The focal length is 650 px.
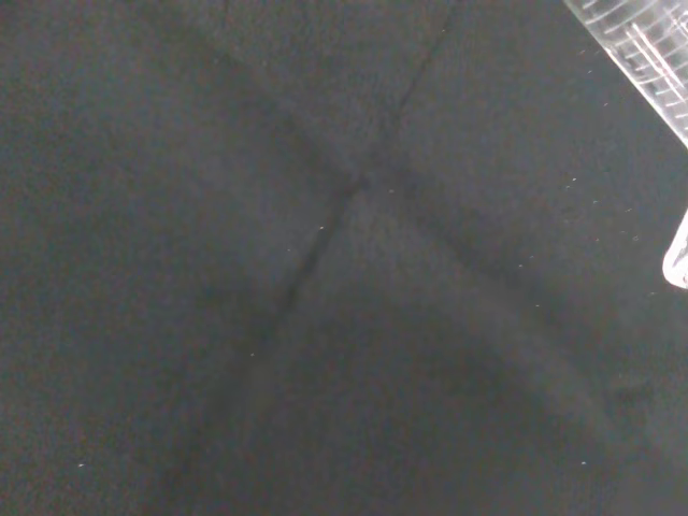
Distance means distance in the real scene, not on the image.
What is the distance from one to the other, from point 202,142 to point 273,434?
4.63 inches

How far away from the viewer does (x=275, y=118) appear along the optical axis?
0.908 feet

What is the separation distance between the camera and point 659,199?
1.386 feet

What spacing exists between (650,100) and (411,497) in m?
0.30

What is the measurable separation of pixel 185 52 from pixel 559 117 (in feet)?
0.72

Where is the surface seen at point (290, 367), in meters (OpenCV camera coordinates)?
(-0.023, 0.044, 0.264)

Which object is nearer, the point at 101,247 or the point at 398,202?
the point at 101,247

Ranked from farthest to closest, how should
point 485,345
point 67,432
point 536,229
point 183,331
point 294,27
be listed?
point 536,229
point 485,345
point 294,27
point 183,331
point 67,432

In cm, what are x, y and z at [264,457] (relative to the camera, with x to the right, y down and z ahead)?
(-3.1, 7.6, 25.2)

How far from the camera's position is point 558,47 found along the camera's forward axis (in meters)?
0.39

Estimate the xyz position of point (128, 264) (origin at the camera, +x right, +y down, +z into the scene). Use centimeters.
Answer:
(-7.8, 0.2, 23.5)

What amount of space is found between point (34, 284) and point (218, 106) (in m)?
0.10

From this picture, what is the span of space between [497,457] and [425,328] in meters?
0.07

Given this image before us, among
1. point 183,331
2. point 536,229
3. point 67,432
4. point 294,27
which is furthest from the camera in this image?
point 536,229

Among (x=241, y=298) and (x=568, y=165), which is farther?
(x=568, y=165)

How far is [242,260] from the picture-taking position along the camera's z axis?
25.9 centimetres

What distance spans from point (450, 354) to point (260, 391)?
0.10 meters

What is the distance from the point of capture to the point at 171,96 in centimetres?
25.3

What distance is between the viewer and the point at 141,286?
237mm

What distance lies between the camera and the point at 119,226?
0.773 feet

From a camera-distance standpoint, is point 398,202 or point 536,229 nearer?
point 398,202

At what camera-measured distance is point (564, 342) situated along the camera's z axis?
35.5 centimetres

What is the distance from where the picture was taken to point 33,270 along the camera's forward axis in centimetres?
21.9
